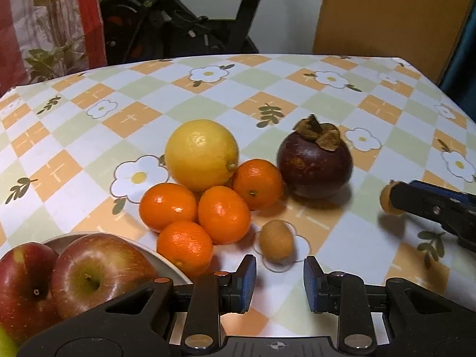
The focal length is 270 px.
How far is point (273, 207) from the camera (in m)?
0.218
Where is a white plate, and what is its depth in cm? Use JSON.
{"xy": [168, 264], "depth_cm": 14.6}
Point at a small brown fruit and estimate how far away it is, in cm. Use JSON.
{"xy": [276, 242], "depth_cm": 17.0}
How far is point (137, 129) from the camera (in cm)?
25.8
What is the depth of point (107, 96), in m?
0.296
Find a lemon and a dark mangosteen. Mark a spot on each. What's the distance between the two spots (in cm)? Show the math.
Lemon: pixel (201, 155), depth ≈ 17.9 cm
Dark mangosteen: pixel (315, 165), depth ≈ 19.0 cm
Offset across the image ≈ 7.9 cm
Depth offset = 19.0 - 17.9 = 1.1 cm
Straight-line distance = √(offset across the image² + depth offset²) = √(7.9² + 1.1²) = 8.0 cm
